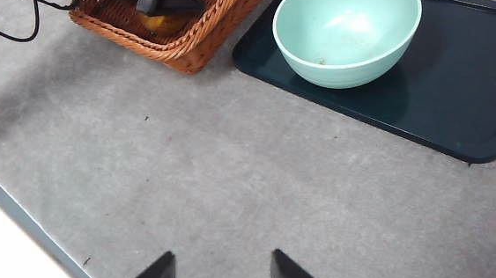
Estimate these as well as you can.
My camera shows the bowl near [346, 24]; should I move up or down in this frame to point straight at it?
up
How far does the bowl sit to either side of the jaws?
right: 12 cm
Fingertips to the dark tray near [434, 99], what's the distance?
roughly 29 cm
